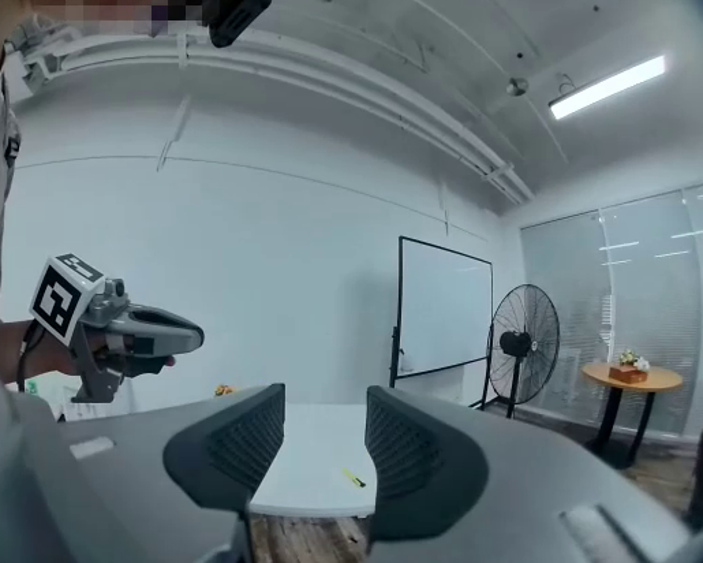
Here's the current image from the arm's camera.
The spot at [175, 253] lies at roughly 1.0 m from the camera.
The spot at [470, 335] is at a depth of 1.6 m.
The z-distance from the camera to the spot at [175, 204] is 1.0 m.
Measured point to point, the spot at [463, 320] and the spot at [175, 204] are 2.2 m apart.
Depth-wise, the spot at [445, 223] exceeds the spot at [463, 320] by 0.5 m.
